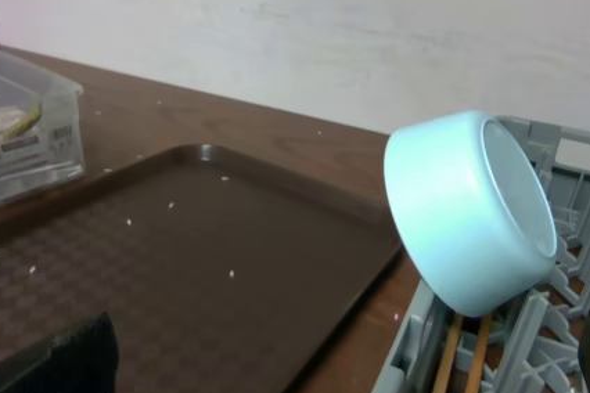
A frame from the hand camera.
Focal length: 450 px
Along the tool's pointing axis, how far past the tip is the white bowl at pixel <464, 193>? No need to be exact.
12 centimetres
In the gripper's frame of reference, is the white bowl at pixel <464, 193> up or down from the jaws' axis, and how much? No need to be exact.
Down by 2 centimetres
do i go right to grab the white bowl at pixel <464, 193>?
Yes
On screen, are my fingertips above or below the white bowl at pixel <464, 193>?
Below
